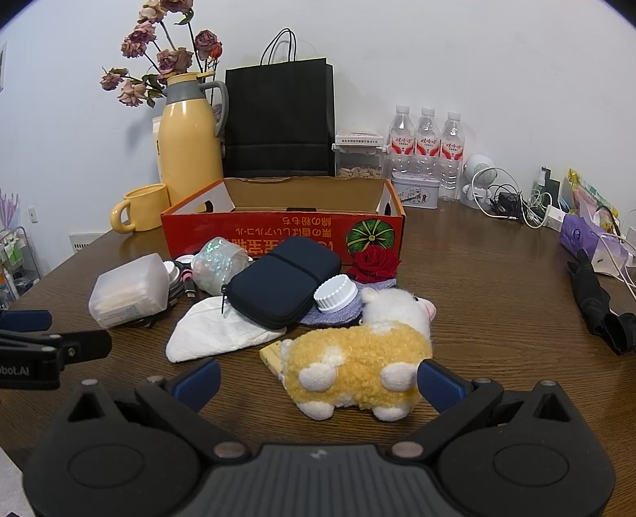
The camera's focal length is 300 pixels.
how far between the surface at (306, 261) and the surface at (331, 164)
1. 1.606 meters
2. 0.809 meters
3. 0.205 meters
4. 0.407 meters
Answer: 4. 0.407 meters
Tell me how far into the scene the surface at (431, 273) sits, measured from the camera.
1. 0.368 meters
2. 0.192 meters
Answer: 1. 0.368 meters
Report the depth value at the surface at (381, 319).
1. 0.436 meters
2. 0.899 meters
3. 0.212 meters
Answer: 3. 0.212 meters
